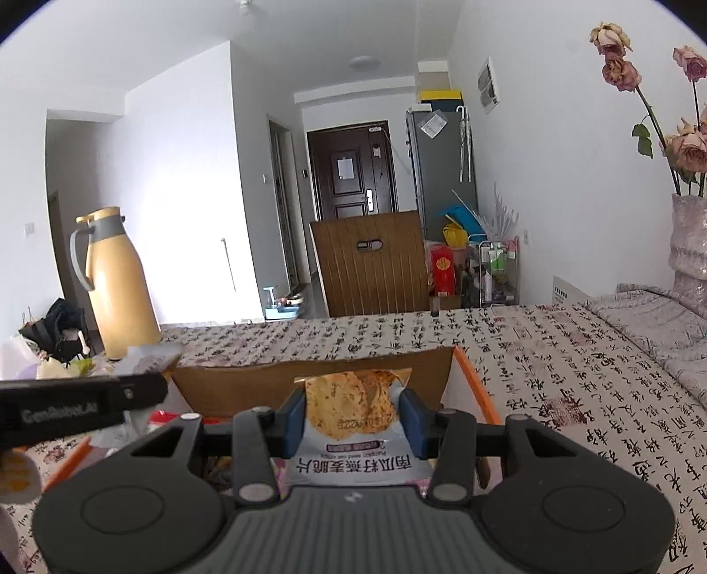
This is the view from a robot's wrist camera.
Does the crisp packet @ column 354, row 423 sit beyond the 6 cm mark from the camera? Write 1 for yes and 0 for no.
1

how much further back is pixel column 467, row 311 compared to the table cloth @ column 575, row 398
29.6 cm

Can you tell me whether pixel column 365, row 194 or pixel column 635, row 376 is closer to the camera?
Pixel column 635, row 376

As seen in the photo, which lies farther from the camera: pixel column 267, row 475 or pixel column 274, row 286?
Pixel column 274, row 286

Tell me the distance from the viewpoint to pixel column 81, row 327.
178.3 cm

